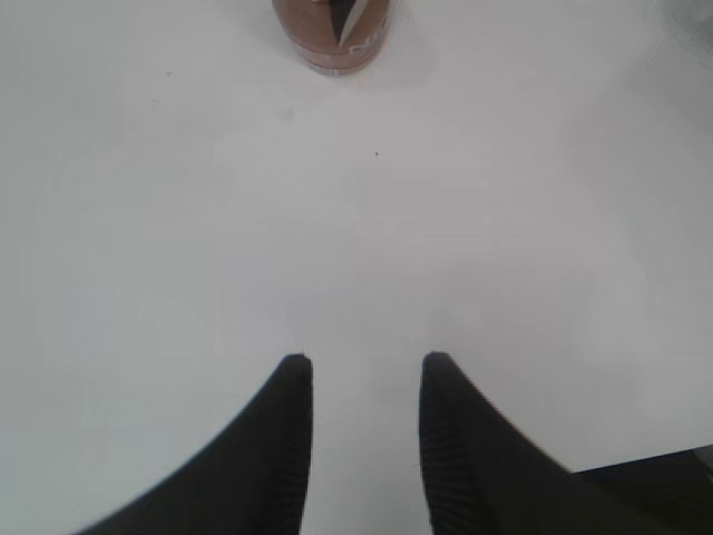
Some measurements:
Seen from the camera, the spot at pixel 676,186 lies at a depth of 33.9cm.
The range from the camera to the spot at pixel 492,33 is 33.2cm.
The nearer to the camera, of the spot at pixel 618,486 and the spot at pixel 468,414, is the spot at pixel 468,414.
The real-world distance between the spot at pixel 350,496 and the spot at pixel 676,186 is approximately 28.9cm.
The depth of the spot at pixel 468,210 is 34.5cm.
The camera sees the spot at pixel 5,343 at a depth of 36.3cm.
From the viewpoint of this photo, the spot at pixel 350,496 is 37.3cm away.
